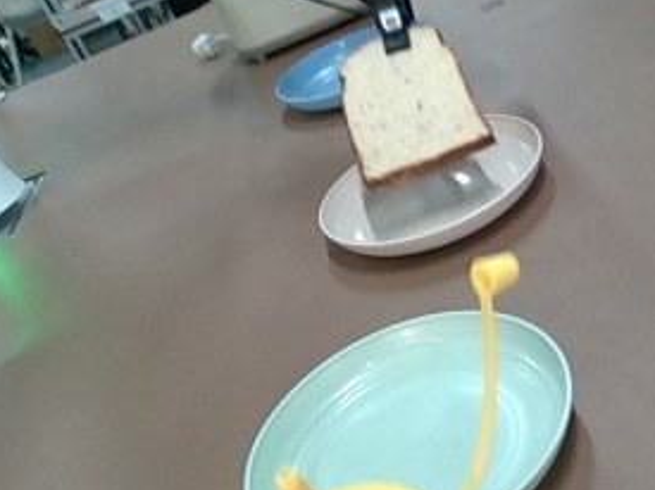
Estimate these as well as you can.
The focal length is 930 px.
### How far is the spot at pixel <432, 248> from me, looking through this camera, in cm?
71.3 cm

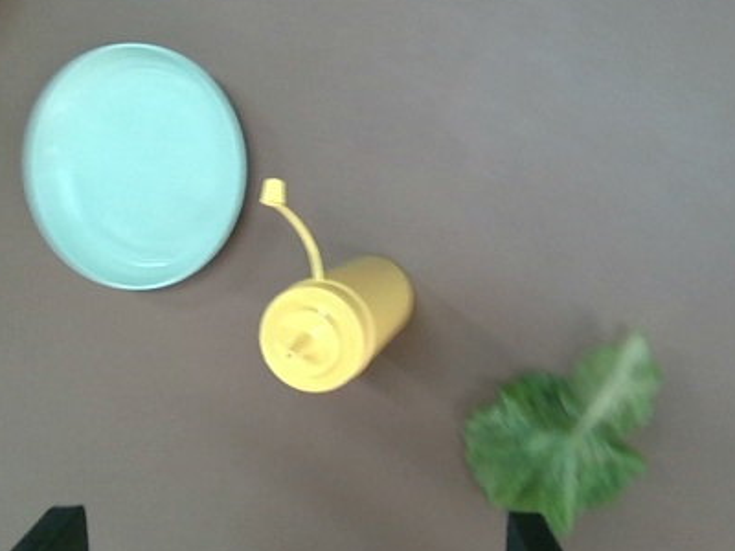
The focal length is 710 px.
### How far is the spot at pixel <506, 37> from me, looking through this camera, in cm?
51.0 cm

